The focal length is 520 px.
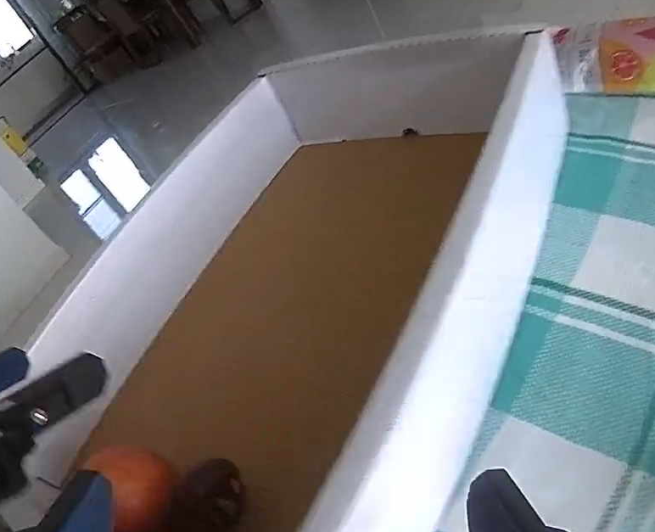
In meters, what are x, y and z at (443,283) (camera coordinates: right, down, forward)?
(0.050, 0.007, 0.222)

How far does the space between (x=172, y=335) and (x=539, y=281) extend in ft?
0.988

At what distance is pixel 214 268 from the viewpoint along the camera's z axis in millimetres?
481

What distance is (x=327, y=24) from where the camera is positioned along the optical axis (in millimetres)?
2779

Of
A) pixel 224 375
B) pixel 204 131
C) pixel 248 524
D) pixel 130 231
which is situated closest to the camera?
pixel 248 524

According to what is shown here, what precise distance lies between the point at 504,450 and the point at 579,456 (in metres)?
0.042

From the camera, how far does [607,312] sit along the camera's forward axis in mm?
287

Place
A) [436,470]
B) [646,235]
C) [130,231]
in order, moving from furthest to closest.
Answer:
[130,231] > [646,235] > [436,470]

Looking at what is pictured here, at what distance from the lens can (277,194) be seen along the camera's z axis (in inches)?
20.72

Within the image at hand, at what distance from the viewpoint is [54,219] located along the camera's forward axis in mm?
2466

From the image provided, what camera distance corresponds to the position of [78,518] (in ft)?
0.276

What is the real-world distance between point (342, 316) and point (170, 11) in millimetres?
4184

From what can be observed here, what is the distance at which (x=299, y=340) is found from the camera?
0.373 m

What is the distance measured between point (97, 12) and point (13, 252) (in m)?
3.399

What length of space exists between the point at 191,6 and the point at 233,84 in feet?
6.612

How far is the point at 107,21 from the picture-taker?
3.936 metres

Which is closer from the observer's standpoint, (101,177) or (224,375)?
(224,375)

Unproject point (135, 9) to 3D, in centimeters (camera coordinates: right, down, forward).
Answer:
(-155.3, -222.1, 384.0)

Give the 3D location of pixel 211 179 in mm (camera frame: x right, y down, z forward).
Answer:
(-106, -82, 475)

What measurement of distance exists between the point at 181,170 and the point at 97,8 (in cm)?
460.0

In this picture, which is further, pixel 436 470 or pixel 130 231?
pixel 130 231

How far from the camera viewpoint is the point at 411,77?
0.441 meters

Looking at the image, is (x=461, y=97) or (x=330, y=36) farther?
(x=330, y=36)
